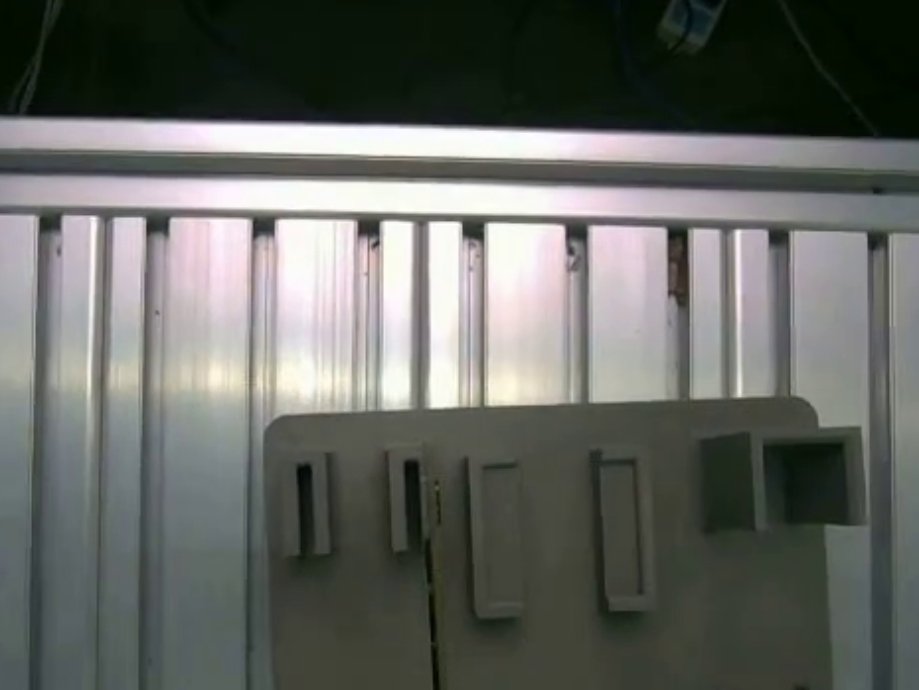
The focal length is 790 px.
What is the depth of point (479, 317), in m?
0.299
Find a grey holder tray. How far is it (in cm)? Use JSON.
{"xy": [633, 546], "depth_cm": 27.9}
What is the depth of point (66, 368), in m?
0.291
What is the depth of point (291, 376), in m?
0.294
